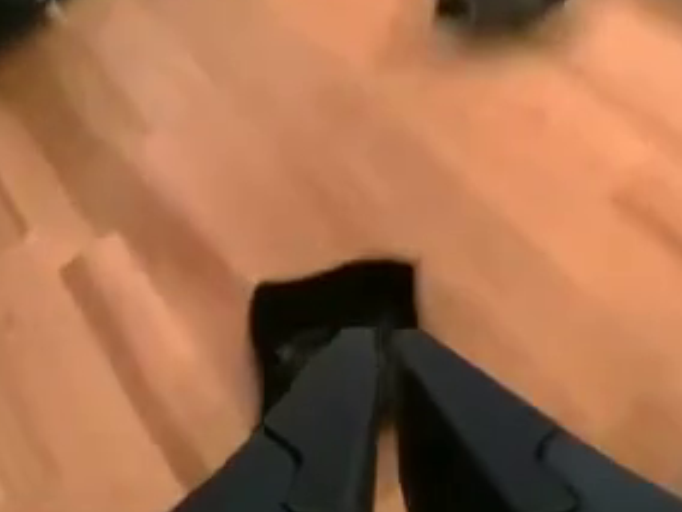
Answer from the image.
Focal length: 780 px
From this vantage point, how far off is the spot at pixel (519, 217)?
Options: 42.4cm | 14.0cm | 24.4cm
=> 42.4cm
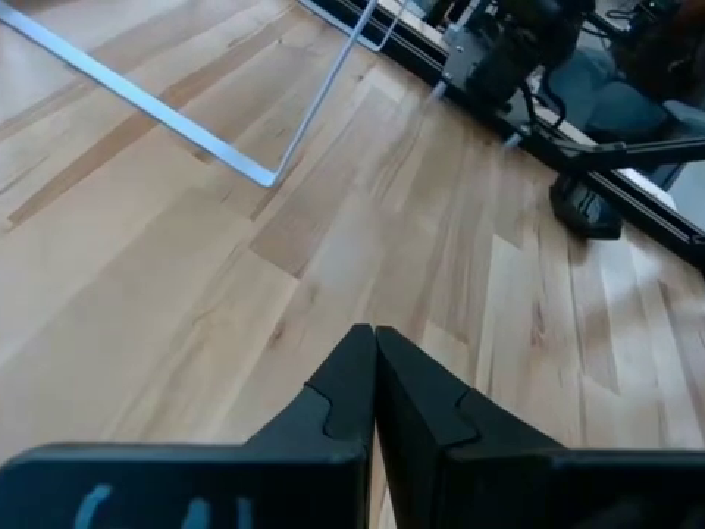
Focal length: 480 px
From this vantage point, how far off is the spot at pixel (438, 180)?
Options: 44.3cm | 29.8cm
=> 44.3cm
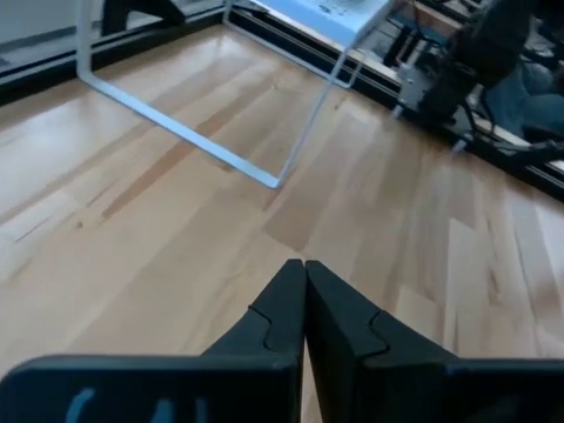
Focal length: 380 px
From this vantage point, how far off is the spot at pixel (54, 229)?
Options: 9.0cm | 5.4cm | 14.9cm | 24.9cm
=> 24.9cm
